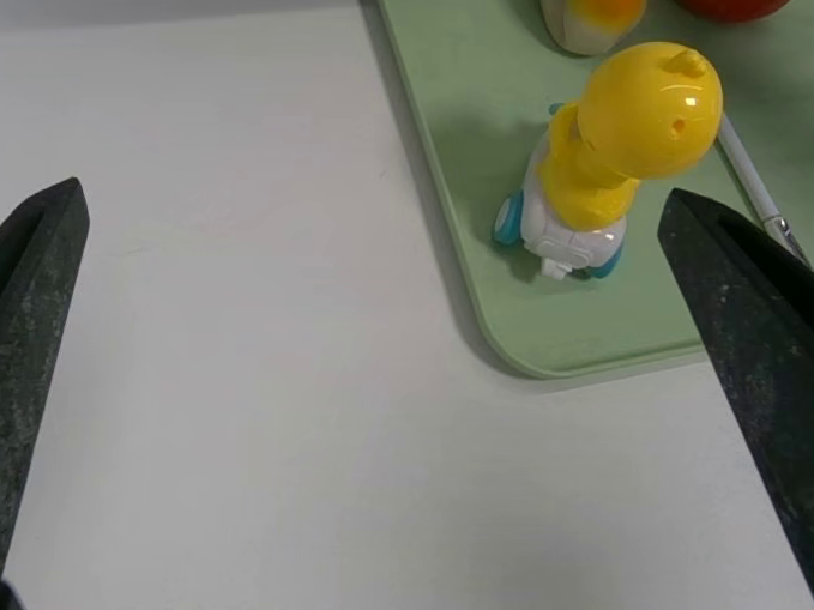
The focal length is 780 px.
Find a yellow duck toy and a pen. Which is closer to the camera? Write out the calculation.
Yellow duck toy: pixel (634, 133), depth ~ 28.8 cm
Pen: pixel (752, 183), depth ~ 40.4 cm
Comparison: 28.8 < 40.4
Closer to the camera: yellow duck toy
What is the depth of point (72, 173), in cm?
36.0
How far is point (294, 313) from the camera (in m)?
0.346
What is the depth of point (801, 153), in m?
0.428
